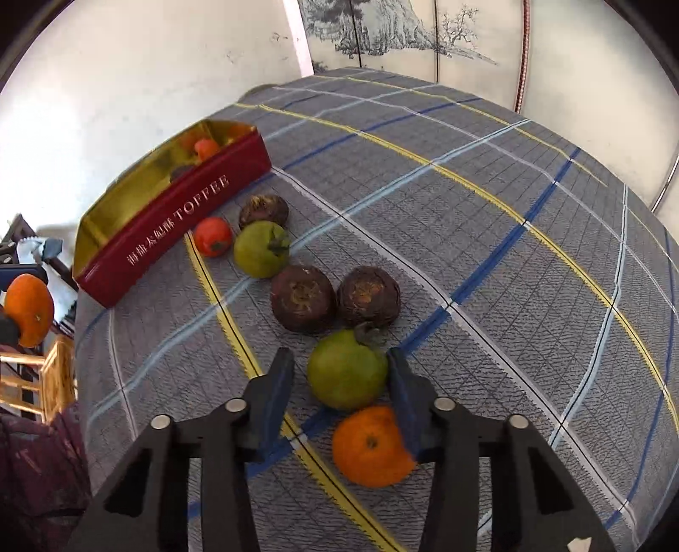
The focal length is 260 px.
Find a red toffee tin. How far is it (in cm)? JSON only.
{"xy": [178, 225], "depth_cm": 20.3}
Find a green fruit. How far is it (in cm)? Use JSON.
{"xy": [346, 370], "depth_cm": 10.0}
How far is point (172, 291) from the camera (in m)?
0.177
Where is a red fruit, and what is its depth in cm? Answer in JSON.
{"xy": [213, 237], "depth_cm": 17.1}
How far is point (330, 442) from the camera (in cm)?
11.0
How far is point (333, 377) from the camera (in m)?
0.100
